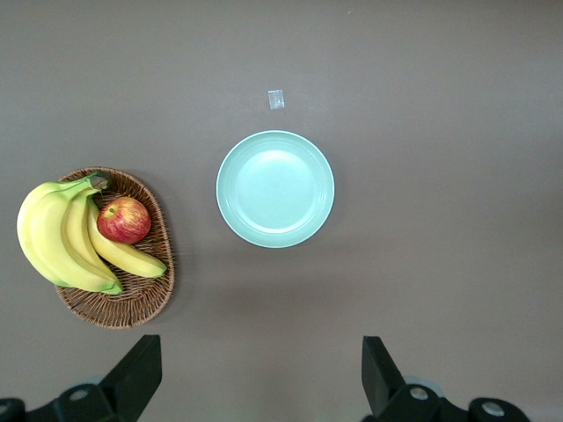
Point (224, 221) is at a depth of 60.2 cm.
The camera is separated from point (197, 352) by 63.3 cm.
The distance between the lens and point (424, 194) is 60.7 cm.
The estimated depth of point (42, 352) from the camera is 62.3 cm.
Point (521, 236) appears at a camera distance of 62.4 cm.
